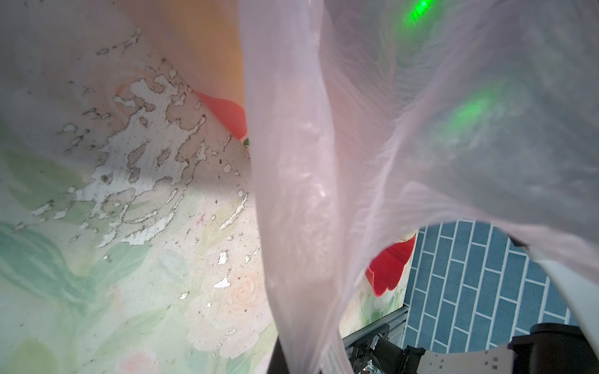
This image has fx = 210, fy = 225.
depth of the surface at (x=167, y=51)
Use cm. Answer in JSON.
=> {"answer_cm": 14.5}
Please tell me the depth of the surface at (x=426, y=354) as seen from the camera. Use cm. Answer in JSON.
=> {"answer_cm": 43.6}
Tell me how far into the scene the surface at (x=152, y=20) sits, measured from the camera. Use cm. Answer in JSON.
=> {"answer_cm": 13.7}
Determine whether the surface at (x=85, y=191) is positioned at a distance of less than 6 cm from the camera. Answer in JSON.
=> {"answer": false}
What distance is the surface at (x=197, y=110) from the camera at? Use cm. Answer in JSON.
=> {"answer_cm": 16.3}
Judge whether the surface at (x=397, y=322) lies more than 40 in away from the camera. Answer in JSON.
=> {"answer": false}
